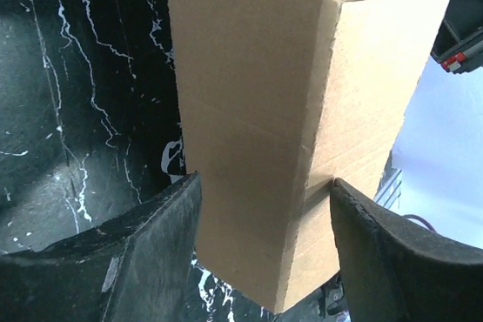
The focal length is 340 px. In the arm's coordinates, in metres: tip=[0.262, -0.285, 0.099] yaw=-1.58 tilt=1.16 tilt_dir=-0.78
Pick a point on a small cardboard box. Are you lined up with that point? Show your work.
Small cardboard box: at (298, 71)
Going straight down, the gripper lands at: (263, 184)
Error right in the image ≈ -0.023 m (as if seen from straight overhead; perspective puts the point's pixel right of the landing spot)
Error up in the image ≈ 0.047 m
Image right, in the arm's axes = (cos(yaw), sin(yaw)) = (cos(-1.58), sin(-1.58)) = (-0.009, -1.000)
Image up, in the arm's axes = (-sin(yaw), cos(yaw)) = (1.000, -0.009)
Move = error right * image right + error up * image up = -0.023 * (-0.009, -1.000) + 0.047 * (1.000, -0.009) = (0.047, 0.023) m
New position = tip + move = (0.262, -0.285) + (0.047, 0.023) = (0.309, -0.262) m
Distance to move = sqrt(0.047^2 + 0.023^2) = 0.052 m
Lined up (within 0.02 m)? 0.052 >= 0.02, so no
